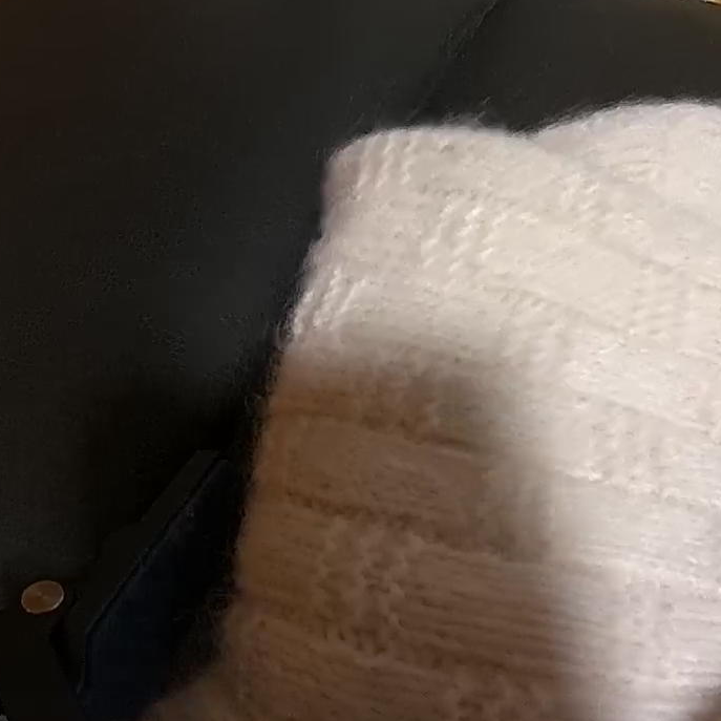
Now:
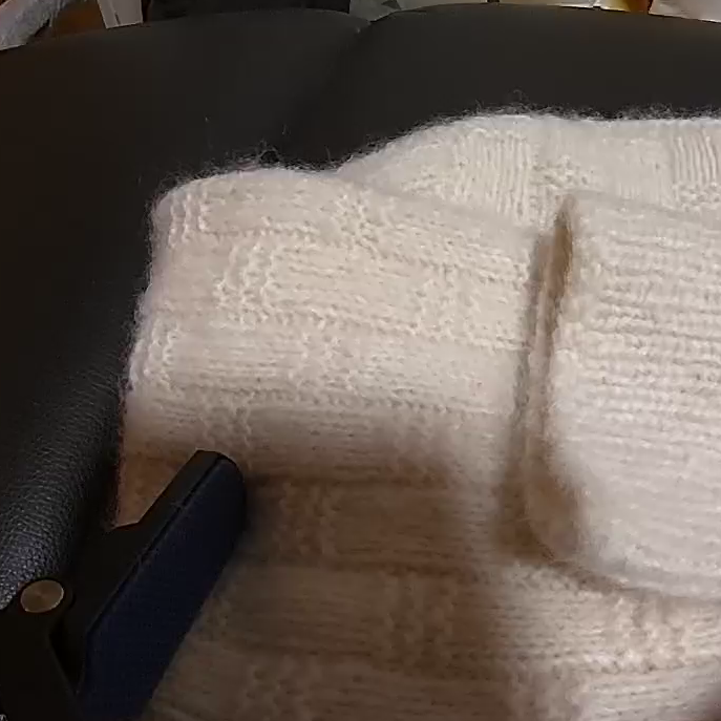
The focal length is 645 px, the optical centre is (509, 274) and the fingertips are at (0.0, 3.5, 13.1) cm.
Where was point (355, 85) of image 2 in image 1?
[495, 50]
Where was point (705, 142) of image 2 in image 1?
out of view
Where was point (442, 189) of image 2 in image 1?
[655, 177]
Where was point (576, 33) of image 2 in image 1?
[704, 27]
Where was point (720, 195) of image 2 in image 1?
out of view
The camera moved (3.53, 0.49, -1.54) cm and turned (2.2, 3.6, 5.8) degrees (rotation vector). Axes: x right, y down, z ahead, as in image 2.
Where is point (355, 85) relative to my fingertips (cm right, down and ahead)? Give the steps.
In image 1: (495, 50)
Lens distortion: too large to triangulate
Estimated depth ≈ 24.5 cm
Right of the camera ≈ -6.2 cm
Down from the camera ≈ -7.5 cm
Offset = (right, down, depth) - fingertips = (-6.2, -7.5, 24.5) - (0.0, 3.5, 13.1) = (-6.2, -11.0, 11.4) cm
Is that point where the fingertips would close? no
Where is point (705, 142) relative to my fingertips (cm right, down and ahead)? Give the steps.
In image 1: out of view, so can't triangulate
Estimated depth ≈ 18.1 cm
Right of the camera ≈ 5.8 cm
Down from the camera ≈ -3.9 cm
Offset = (right, down, depth) - fingertips = (5.8, -3.9, 18.1) - (0.0, 3.5, 13.1) = (5.8, -7.4, 5.0) cm
Is that point where the fingertips would close? no
